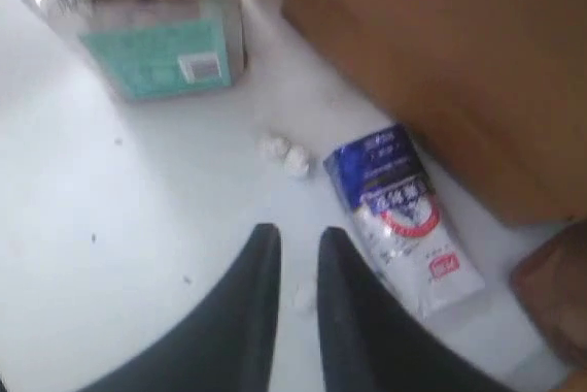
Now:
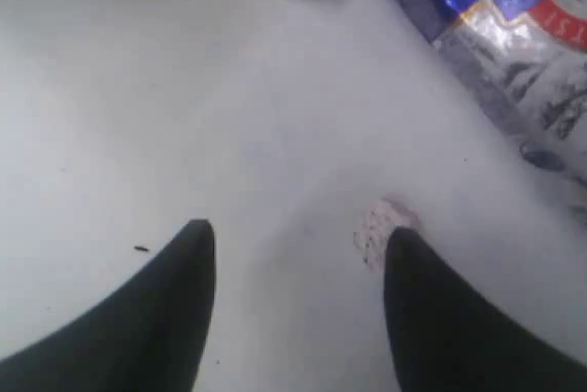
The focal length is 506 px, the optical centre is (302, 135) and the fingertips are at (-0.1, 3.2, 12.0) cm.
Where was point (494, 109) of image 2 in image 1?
[366, 248]
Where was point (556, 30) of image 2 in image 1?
[387, 224]
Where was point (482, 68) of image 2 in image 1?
[362, 230]
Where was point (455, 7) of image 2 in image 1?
[356, 205]
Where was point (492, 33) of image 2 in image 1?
[367, 218]
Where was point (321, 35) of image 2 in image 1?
[300, 197]
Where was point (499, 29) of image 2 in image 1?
[370, 218]
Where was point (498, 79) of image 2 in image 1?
[367, 236]
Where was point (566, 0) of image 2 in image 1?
[392, 214]
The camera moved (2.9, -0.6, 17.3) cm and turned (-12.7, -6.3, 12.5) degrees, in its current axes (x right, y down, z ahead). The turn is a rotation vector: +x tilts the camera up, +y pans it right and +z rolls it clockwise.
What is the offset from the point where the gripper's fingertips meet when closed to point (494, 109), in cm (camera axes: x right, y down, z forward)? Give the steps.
Same point in image 1: (366, 248)
Lens distortion: small
Corrected for the turn = (366, 248) rotated by (12.7, 6.3, -12.5) degrees = (432, 113)
Disparity in x = 432 - 494 = -62 px
Pixels from centre = 432 - 302 = 130 px
Depth = (focal length * move right - pixels from centre * move ahead) / disparity = (506 * 2.9 - 130 * 17.3) / (-62) = (1467.4 - 2249) / (-62) = -781.6 / (-62) = 12.6 cm
Right of the camera = (x - centre x) * depth / focal length = (494 - 302) * 12.6 / 506 = 4.8 cm
Down from the camera = (y - centre y) * depth / focal length = (109 - 135) * 12.6 / 506 = -0.6 cm
Offset = (right, down, depth) - fingertips = (4.8, -0.6, 12.6) - (-0.1, 3.2, 12.0) = (4.9, -3.8, 0.6) cm
Would closing now pinch that exact spot? no
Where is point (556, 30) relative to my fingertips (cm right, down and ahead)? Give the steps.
Same point in image 1: (387, 224)
Lens distortion: small
Corrected for the turn = (387, 224) rotated by (12.7, 6.3, -12.5) degrees = (450, 86)
Disparity in x = 450 - 556 = -106 px
Pixels from centre = 450 - 302 = 148 px
Depth = (focal length * move right - pixels from centre * move ahead) / disparity = (506 * 2.9 - 148 * 17.3) / (-106) = (1467.4 - 2560.4) / (-106) = -1093 / (-106) = 10.3 cm
Right of the camera = (x - centre x) * depth / focal length = (556 - 302) * 10.3 / 506 = 5.2 cm
Down from the camera = (y - centre y) * depth / focal length = (30 - 135) * 10.3 / 506 = -2.1 cm
Offset = (right, down, depth) - fingertips = (5.2, -2.1, 10.3) - (-0.1, 3.2, 12.0) = (5.3, -5.3, -1.7) cm
Would closing now pinch that exact spot? no
